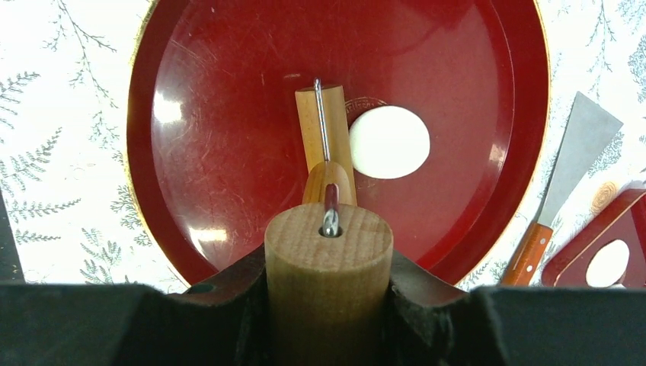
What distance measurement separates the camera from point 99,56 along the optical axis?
17.9cm

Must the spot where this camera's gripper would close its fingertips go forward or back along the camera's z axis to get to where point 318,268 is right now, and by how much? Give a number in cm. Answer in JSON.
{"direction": "back", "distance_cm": 7.2}

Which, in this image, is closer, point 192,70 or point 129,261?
point 192,70

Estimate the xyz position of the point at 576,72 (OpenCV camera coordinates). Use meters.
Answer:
(0.225, -0.103, 0.292)

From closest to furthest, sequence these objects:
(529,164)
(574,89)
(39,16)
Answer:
(39,16) → (529,164) → (574,89)

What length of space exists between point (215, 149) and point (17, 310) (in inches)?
7.36

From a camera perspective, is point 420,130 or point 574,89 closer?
point 420,130

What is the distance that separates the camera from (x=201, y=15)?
186 mm

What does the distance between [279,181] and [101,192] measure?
11.0cm

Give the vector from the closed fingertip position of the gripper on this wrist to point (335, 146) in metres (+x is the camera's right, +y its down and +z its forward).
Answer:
(0.007, -0.044, 0.057)

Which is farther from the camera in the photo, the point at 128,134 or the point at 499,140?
the point at 499,140

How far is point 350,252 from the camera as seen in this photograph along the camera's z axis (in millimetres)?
83

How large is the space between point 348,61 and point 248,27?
6.8 cm

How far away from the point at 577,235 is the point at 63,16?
48.5 centimetres

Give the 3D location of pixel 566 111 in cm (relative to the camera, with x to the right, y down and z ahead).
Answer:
(22.4, -7.0, 30.4)

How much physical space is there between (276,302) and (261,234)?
159mm

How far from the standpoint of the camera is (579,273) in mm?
387

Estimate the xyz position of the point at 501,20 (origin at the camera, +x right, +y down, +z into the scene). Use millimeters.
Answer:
(130, -123, 241)

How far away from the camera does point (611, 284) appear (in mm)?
413

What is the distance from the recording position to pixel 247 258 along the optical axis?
10.0 centimetres

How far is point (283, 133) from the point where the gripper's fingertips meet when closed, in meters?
0.10

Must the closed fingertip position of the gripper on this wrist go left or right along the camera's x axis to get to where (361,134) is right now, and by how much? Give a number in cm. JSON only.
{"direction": "right", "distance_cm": 2.6}

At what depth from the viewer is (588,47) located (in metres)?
0.29

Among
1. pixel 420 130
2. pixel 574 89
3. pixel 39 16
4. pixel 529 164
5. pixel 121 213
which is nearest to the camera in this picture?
pixel 39 16

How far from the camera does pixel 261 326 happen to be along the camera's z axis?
0.08m

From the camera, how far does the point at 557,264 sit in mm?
357

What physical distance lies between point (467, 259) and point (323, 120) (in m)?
0.19
